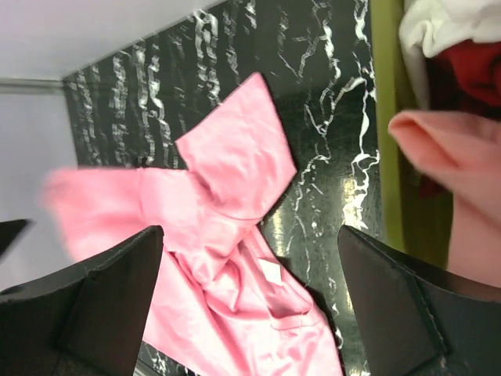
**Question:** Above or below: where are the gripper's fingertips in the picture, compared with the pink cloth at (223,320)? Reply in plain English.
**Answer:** The gripper's fingertips appear above the pink cloth at (223,320) in the picture.

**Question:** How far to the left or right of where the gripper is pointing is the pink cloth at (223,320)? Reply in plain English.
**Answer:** Should be 4.9 cm to the left.

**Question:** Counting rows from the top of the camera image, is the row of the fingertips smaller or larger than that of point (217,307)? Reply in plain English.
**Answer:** The row number is smaller for the fingertips.

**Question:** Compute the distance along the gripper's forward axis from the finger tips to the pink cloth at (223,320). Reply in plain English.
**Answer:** 8.4 cm.

